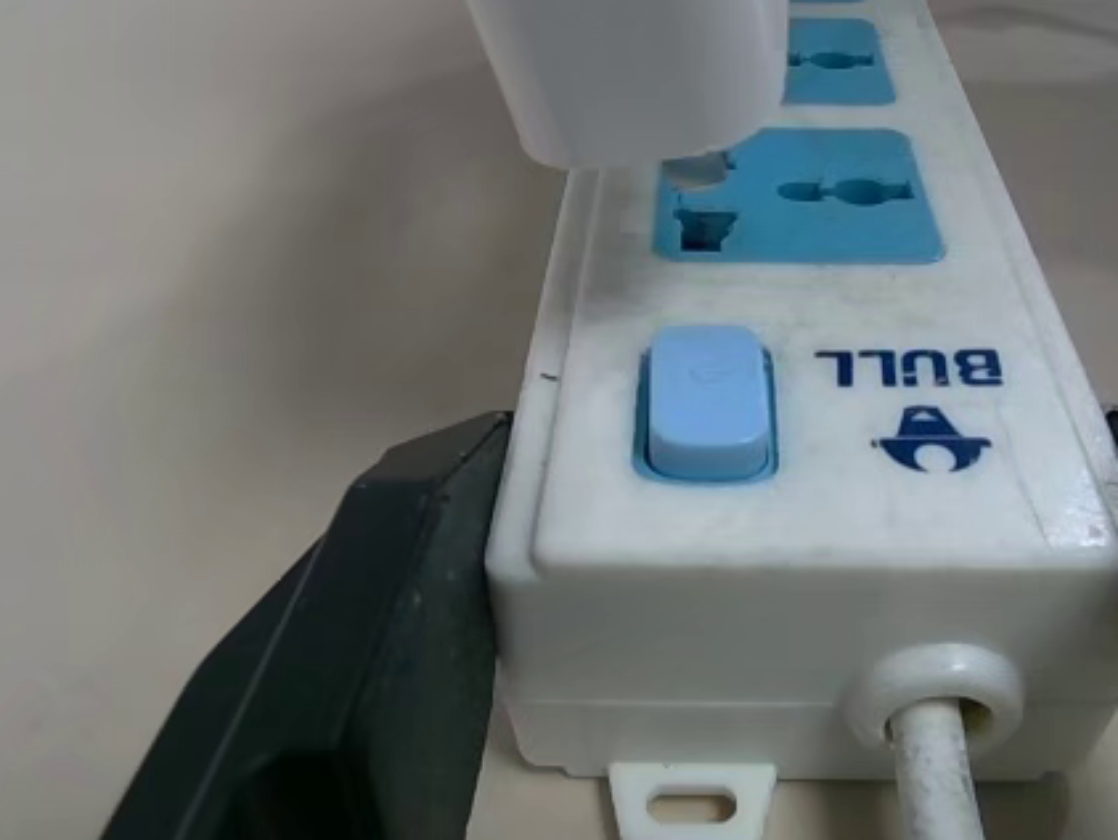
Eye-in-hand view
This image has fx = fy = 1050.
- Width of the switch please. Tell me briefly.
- Approximately 12 millimetres.
